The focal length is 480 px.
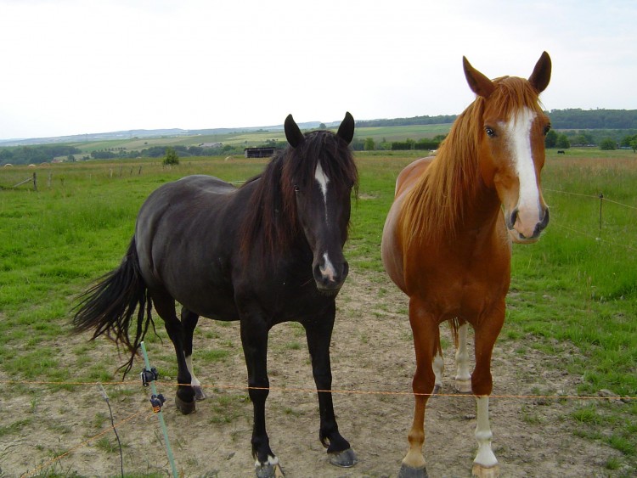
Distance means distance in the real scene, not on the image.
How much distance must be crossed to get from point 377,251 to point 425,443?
5.51 metres

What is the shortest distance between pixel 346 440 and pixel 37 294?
5.36 m

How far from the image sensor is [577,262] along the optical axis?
6930mm

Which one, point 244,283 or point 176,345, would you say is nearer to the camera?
point 244,283

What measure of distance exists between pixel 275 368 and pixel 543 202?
10.3 ft

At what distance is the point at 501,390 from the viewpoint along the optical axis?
159 inches

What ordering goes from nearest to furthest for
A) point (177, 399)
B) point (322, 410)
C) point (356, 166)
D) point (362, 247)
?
point (356, 166)
point (322, 410)
point (177, 399)
point (362, 247)

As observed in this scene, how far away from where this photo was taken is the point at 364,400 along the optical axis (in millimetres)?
3971

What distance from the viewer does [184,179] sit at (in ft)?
14.6

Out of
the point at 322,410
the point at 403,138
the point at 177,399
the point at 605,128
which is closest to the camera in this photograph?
the point at 322,410

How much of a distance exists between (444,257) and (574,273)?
4.50 m

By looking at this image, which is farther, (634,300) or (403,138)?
(403,138)

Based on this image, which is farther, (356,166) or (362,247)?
(362,247)

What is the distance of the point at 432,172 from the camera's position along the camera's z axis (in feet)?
10.1

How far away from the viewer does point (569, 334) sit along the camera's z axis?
4914 mm

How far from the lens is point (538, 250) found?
7.76m

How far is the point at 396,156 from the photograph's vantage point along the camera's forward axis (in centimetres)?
3606

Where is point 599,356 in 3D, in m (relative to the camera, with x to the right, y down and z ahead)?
(2.59, 1.08, 4.45)

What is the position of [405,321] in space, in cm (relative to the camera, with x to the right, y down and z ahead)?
(101, 95, 559)

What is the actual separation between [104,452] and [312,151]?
252cm

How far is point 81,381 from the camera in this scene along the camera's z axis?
4.37 meters

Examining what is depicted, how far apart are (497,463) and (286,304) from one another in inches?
64.4

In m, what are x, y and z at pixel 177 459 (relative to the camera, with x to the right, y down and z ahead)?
(-0.95, 1.49, 3.25)
